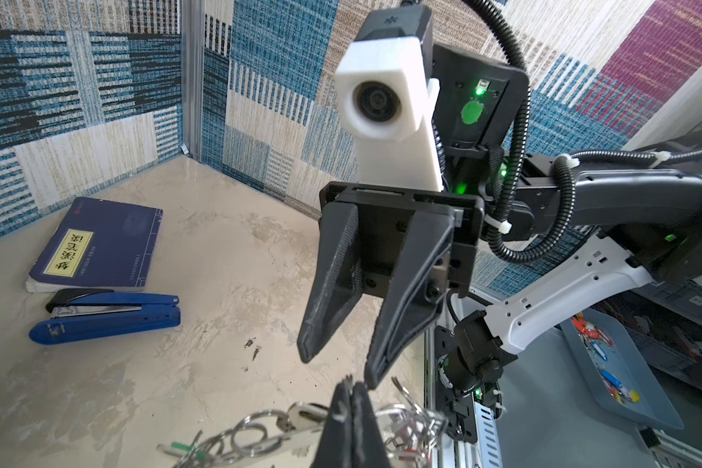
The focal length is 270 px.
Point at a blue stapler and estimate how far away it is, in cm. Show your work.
Pixel: (90, 312)
Edges: (99, 289), (106, 336)
Span in pixels = √((106 - 99)² + (336 - 289)²) = 48 px
Actual span ≈ 6.2 cm
Distance from the camera = focal length × actual span / span in pixels = 270 × 6.2 / 48 = 34.9 cm
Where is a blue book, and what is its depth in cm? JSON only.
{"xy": [98, 249], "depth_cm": 44.6}
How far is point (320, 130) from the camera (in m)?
0.669
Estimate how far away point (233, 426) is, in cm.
35.4
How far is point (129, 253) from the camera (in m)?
0.464
